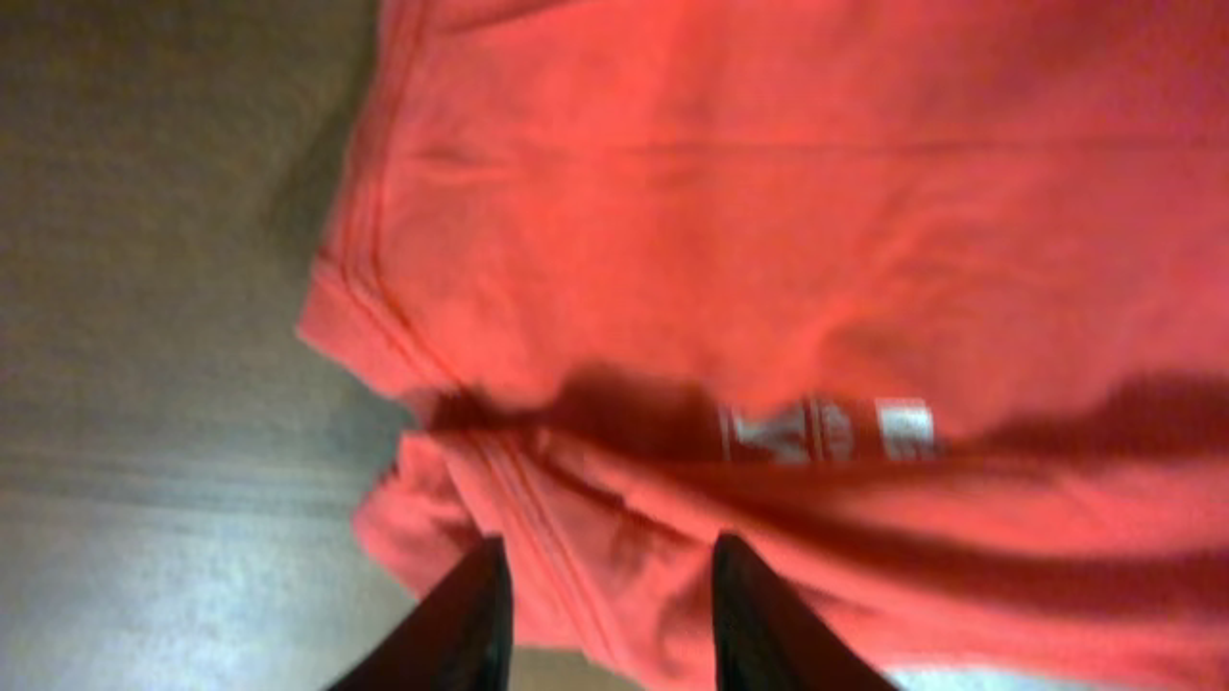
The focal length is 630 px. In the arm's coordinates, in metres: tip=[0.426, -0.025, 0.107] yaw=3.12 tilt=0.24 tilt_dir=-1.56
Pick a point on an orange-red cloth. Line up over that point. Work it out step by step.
Orange-red cloth: at (757, 204)
Where the gripper would land: (616, 380)
Offset right in the image ~ 0.043 m
Offset up in the image ~ 0.055 m
Image right, in the arm's axes = (cos(yaw), sin(yaw)) = (cos(3.12), sin(3.12)) = (-1.000, 0.022)
Image up, in the arm's axes = (-sin(yaw), cos(yaw)) = (-0.022, -1.000)
Move = offset right * image right + offset up * image up = 0.043 * (-1.000, 0.022) + 0.055 * (-0.022, -1.000) = (-0.044, -0.054) m
New position = tip + move = (0.426, -0.025) + (-0.044, -0.054) = (0.382, -0.079) m
Length of the move = sqrt((-0.044)**2 + (-0.054)**2) = 0.070 m
Lined up before the move (within 0.02 m)? 0.070 >= 0.02, so no
